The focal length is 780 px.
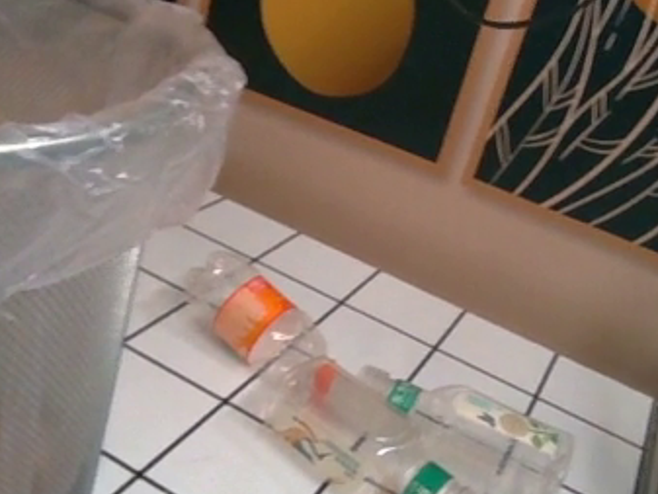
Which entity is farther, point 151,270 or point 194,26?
point 151,270

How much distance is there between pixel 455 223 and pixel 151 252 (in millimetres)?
323

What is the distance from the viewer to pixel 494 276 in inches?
32.89

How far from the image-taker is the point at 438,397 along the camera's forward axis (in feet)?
1.811

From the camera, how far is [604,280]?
2.579ft

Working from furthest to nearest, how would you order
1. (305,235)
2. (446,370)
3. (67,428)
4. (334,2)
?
1. (305,235)
2. (334,2)
3. (446,370)
4. (67,428)

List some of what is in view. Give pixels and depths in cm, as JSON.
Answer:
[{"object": "orange-banded bottle", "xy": [246, 317], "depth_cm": 60.8}]

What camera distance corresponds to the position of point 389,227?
2.868 feet

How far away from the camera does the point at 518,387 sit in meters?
0.686

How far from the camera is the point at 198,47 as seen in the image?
0.336 m

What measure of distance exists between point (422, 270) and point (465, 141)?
0.154 metres

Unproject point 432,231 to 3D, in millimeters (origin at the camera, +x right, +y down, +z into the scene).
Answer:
(114, -17, 853)

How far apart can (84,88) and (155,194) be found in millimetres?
149

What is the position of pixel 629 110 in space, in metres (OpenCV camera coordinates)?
(0.283, -0.128, 0.728)

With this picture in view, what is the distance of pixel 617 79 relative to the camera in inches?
28.50

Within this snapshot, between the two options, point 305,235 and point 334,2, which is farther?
point 305,235

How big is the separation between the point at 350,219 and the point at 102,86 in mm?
520

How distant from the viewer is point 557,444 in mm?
526
